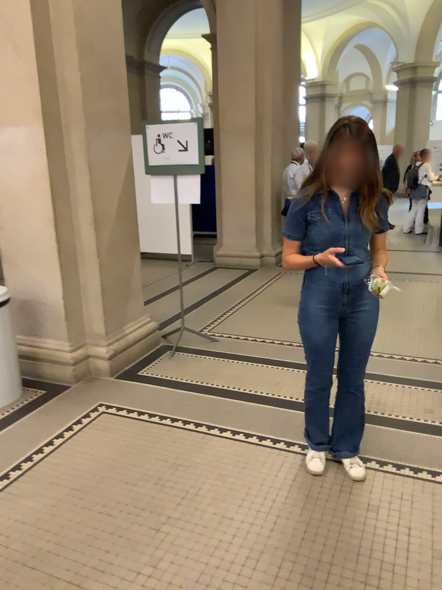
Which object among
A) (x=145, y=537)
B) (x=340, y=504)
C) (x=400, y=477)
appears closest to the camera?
(x=145, y=537)

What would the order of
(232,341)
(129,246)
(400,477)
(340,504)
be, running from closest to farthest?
(340,504)
(400,477)
(129,246)
(232,341)

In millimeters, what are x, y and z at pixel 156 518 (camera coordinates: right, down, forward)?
(-283, 974, 2113)

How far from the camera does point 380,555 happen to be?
6.20 ft

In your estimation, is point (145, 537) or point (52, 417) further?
point (52, 417)

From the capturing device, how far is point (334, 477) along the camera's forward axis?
237cm

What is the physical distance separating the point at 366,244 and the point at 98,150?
6.91 ft

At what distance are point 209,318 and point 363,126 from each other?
118 inches

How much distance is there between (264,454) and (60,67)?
263 centimetres

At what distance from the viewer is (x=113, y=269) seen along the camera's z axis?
369cm

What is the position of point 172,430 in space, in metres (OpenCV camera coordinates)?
(-0.28, 0.79, 2.82)

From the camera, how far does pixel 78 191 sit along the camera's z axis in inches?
129

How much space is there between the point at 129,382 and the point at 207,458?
110 centimetres

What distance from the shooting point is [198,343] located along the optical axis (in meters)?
4.14

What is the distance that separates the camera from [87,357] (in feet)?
11.7

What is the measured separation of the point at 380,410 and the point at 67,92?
9.16 feet

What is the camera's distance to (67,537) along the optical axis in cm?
202

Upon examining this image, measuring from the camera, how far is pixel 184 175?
3857 mm

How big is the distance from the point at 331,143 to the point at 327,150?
53mm

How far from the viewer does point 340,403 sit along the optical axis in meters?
2.39

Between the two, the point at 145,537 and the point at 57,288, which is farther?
the point at 57,288

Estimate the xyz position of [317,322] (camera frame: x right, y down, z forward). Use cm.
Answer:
(43, 13, 220)

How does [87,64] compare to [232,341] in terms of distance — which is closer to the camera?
[87,64]
